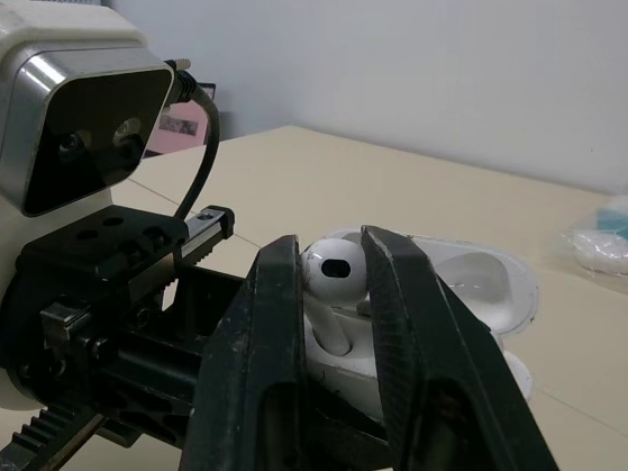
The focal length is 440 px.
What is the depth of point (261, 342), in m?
0.063
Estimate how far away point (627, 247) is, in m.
0.397
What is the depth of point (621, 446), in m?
0.241
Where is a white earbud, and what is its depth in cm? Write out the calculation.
Location: (334, 262)
Edges: (332, 238), (338, 355)
Span in the image = √((338 - 332)² + (355 - 238)²) = 117 px
True span ≈ 2.5 cm
Distance = focal length × true span / span in the image = 440 × 2.5 / 117 = 9.4 cm
